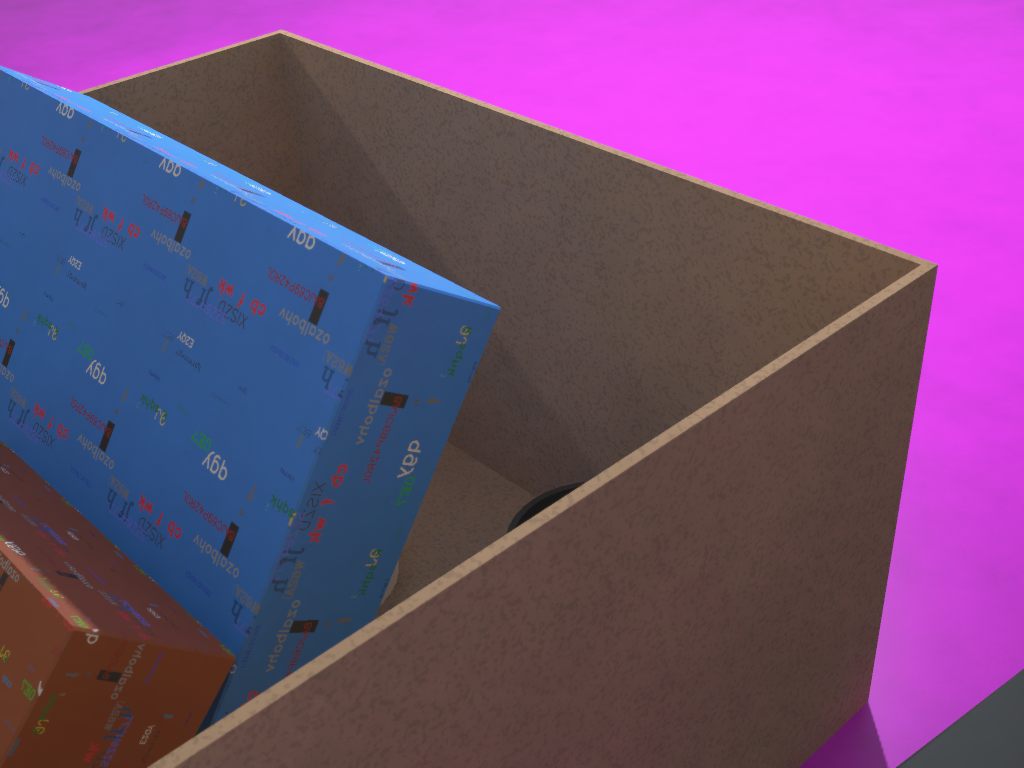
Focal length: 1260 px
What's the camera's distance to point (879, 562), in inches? 19.9
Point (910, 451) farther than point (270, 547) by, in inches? 12.4
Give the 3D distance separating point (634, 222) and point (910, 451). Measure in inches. 10.4
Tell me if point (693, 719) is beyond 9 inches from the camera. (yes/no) yes
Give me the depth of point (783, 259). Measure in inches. 19.1
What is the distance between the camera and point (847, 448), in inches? 17.5
